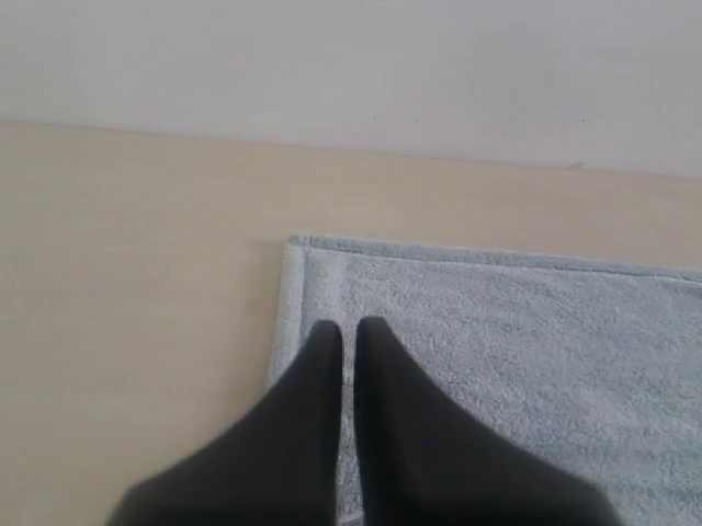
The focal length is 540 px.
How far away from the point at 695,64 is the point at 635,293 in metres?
0.34

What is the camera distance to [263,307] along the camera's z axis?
0.41 metres

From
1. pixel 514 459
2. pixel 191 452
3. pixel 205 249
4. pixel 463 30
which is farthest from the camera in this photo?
pixel 463 30

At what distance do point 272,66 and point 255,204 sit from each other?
181 millimetres

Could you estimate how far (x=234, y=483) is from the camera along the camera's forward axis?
0.06m

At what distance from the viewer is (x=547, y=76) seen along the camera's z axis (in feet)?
2.07

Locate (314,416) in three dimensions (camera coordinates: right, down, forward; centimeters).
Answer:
(-0.5, 2.5, 7.6)

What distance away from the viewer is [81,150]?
62.3 centimetres

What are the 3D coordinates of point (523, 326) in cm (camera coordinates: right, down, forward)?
(13.1, 6.5, 40.5)

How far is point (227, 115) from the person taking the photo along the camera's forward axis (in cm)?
65.4

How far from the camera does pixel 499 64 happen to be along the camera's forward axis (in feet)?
2.04

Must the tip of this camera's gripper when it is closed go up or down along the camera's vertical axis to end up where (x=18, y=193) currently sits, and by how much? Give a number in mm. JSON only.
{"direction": "up", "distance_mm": 76}

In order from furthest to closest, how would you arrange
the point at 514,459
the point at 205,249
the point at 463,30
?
the point at 463,30 > the point at 205,249 > the point at 514,459

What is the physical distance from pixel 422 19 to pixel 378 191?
195 mm

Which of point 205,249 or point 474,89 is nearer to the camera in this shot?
point 205,249

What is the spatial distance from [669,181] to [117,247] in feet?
2.07

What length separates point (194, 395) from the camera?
33.0 cm

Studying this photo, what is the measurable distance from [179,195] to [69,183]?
0.11 meters

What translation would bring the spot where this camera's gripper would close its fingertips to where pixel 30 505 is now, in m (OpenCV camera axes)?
(-0.156, 0.098, 0.144)

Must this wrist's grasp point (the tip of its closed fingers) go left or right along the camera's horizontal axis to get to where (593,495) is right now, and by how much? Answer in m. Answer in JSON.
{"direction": "right", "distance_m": 0.023}

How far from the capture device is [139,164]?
604mm

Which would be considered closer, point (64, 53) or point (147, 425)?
point (147, 425)

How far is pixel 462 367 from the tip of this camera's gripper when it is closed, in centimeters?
25.5

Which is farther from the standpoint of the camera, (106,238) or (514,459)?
(106,238)

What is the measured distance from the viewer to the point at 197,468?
0.06 meters

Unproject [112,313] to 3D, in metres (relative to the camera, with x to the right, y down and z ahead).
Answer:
(-0.169, 0.054, 0.389)

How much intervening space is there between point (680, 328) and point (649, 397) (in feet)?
0.31
